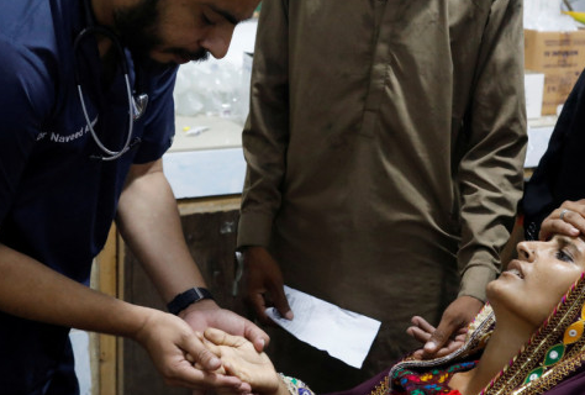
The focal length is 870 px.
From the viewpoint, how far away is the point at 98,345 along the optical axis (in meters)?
2.96

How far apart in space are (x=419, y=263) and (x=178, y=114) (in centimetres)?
142

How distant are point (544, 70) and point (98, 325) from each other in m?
2.52

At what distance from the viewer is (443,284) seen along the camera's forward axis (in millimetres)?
2158

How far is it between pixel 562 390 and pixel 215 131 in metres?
1.79

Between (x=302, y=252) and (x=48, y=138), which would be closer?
(x=48, y=138)

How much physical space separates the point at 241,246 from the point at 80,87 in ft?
2.51

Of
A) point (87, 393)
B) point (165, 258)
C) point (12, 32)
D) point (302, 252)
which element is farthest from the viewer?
point (87, 393)

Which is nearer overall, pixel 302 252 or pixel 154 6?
pixel 154 6

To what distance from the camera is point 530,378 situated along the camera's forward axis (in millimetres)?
1661

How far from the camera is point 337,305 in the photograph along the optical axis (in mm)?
2146

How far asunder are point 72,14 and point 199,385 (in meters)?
0.69

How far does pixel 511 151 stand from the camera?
2.02 meters

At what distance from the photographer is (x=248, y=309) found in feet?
7.19

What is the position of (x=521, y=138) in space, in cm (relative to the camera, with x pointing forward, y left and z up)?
(203, -54, 14)

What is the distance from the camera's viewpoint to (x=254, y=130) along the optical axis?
2.13m

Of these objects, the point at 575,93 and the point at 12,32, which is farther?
the point at 575,93

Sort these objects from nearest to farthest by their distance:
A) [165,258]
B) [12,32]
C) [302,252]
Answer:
[12,32] → [165,258] → [302,252]

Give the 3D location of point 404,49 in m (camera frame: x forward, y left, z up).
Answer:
(1.97, -0.26, 0.34)

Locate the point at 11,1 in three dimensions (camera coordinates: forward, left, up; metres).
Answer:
(1.33, 0.43, 0.30)

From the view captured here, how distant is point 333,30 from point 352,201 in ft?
1.34

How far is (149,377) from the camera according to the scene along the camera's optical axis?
3.09 m

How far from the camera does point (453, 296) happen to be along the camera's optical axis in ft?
7.14
